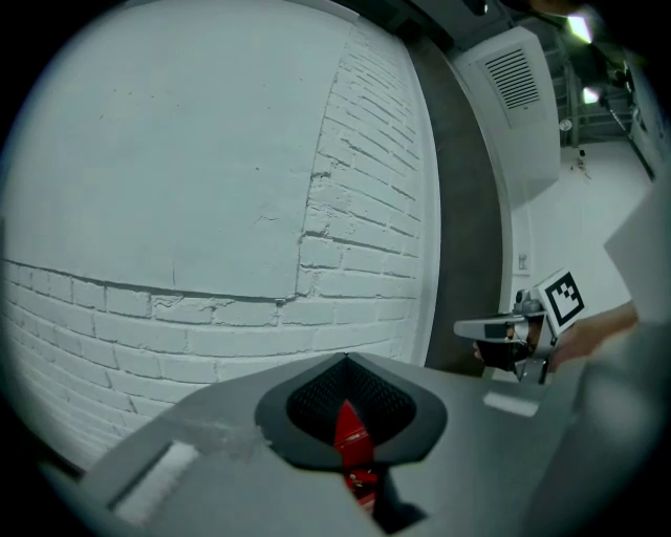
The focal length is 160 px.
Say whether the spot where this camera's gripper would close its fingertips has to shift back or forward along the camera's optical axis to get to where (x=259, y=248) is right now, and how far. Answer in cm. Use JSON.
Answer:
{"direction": "forward", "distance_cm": 15.2}

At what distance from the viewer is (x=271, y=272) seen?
0.895 ft

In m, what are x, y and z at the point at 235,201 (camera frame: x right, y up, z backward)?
(-0.181, 0.120, -0.237)

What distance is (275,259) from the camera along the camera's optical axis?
0.904 feet

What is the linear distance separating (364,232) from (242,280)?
0.28m

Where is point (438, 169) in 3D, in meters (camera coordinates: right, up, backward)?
(0.382, 0.384, -0.483)

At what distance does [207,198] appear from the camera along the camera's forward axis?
214 millimetres

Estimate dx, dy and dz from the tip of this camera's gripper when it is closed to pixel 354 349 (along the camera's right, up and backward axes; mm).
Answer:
(34, -148, -263)

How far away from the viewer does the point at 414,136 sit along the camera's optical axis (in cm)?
46.9

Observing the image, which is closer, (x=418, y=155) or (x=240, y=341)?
(x=240, y=341)

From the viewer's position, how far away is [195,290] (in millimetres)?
213

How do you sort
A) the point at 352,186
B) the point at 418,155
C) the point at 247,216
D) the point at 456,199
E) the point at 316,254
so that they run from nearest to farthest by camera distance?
1. the point at 247,216
2. the point at 316,254
3. the point at 352,186
4. the point at 456,199
5. the point at 418,155

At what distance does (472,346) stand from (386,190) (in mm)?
515

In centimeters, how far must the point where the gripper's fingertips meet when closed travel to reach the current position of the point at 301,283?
21.3

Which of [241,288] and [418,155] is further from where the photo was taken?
[418,155]

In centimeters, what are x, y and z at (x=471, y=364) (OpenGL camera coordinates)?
(39.1, -27.9, -34.2)

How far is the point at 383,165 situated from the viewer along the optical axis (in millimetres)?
394

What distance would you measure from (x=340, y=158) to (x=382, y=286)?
0.34m

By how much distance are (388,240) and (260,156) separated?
13.91 inches

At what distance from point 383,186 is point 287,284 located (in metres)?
0.35

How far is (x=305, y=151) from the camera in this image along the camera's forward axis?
0.948 feet

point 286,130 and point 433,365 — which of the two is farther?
point 433,365

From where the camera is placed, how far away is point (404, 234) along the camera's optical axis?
436 millimetres

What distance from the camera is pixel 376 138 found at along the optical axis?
1.257 ft

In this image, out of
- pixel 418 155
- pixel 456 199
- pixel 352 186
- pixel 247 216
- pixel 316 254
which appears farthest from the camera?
pixel 418 155

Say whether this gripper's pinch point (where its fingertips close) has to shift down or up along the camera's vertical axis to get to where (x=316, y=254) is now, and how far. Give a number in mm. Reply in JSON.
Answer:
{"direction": "up", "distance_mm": 85}

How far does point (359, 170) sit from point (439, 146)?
43.9cm
